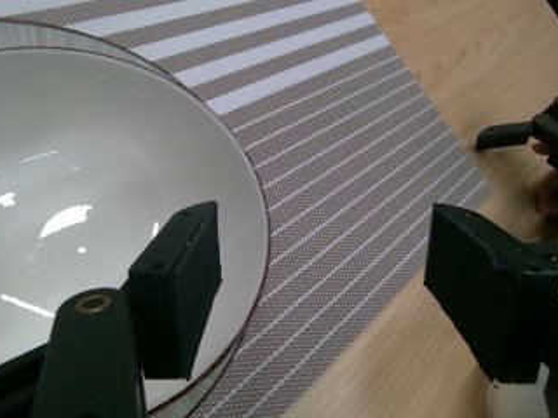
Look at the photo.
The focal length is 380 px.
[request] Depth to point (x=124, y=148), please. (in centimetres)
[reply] 18.8 centimetres.
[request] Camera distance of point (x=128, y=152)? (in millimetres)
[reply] 189 millimetres.
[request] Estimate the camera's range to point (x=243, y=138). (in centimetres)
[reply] 22.7 centimetres.
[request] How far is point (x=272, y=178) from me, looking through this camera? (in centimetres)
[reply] 22.7 centimetres.
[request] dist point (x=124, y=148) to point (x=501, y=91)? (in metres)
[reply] 0.356 metres.
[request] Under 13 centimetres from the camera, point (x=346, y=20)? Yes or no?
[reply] No.
